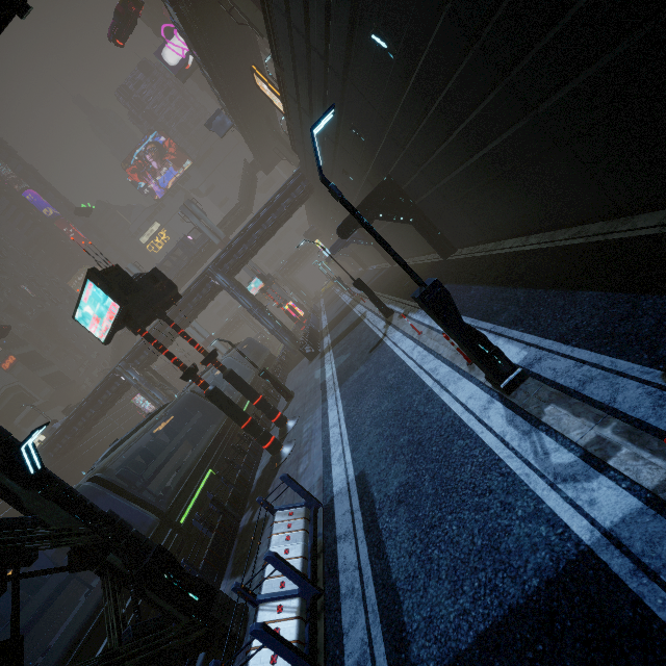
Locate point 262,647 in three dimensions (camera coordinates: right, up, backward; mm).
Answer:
(-968, -4339, -4590)

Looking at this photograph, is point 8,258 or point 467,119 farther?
point 8,258

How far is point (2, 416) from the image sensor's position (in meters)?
60.5

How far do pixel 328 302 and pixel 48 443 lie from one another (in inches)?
1508

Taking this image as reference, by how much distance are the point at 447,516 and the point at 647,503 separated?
2.49 meters

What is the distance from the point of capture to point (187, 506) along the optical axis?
480 inches

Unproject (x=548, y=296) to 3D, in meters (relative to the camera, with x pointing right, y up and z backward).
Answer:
(4.83, 0.83, -7.44)

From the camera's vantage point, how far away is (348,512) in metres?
7.16

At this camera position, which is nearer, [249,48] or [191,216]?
[249,48]

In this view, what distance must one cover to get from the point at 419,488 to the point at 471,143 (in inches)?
361

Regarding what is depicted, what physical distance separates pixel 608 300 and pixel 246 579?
10083 mm

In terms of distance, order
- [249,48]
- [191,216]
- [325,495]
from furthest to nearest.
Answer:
[191,216], [249,48], [325,495]

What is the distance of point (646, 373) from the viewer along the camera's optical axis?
4395 millimetres

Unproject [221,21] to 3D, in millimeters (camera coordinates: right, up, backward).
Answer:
(-8787, 24481, -26156)

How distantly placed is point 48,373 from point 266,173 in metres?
57.0

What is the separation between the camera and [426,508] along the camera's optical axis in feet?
18.3

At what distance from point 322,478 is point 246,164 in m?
56.4

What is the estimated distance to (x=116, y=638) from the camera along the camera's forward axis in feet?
19.9

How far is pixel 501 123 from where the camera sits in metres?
8.05

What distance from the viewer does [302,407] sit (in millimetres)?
16672

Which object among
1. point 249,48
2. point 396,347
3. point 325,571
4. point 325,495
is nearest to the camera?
point 325,571

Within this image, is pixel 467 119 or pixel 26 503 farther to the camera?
pixel 467 119

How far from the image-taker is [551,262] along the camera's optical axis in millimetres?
8469
